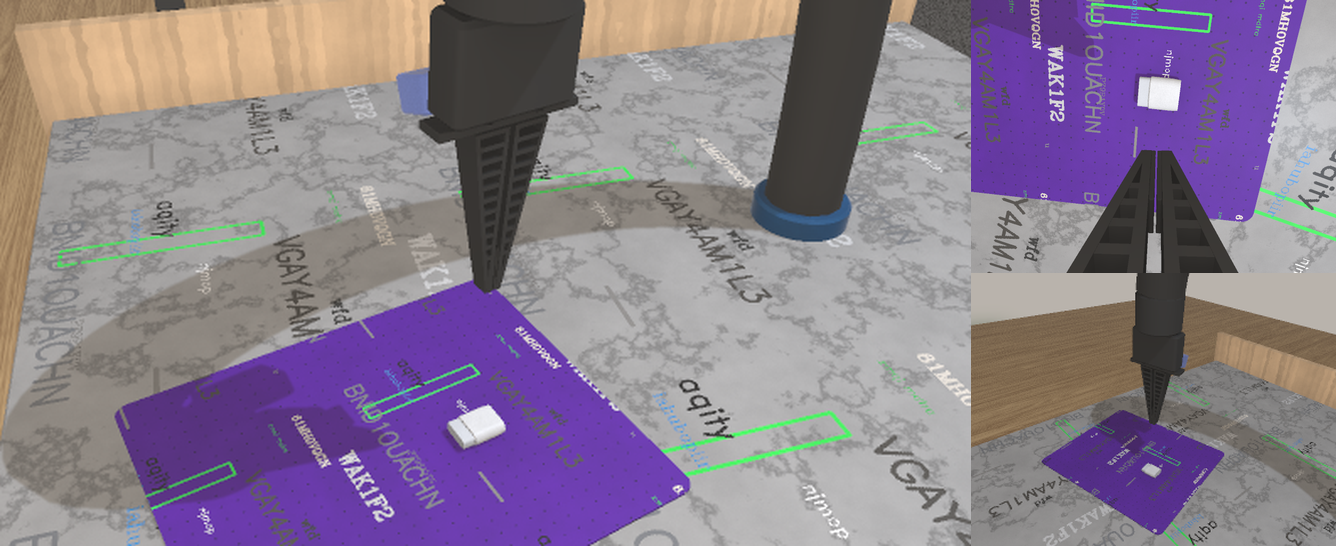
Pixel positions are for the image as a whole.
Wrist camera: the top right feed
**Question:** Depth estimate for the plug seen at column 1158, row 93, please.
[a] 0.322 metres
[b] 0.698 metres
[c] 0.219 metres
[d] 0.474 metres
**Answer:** c

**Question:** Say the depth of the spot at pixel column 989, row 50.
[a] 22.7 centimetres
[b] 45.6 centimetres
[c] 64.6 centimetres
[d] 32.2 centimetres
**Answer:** a

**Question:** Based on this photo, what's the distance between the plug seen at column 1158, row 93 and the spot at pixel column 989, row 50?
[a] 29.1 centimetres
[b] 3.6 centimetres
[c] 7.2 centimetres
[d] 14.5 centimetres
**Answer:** d

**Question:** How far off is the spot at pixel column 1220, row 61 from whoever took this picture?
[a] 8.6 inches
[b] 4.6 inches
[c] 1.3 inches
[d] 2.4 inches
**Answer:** a

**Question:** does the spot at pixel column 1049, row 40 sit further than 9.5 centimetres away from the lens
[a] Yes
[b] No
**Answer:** a

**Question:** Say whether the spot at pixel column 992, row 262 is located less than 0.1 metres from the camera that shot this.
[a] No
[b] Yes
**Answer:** a

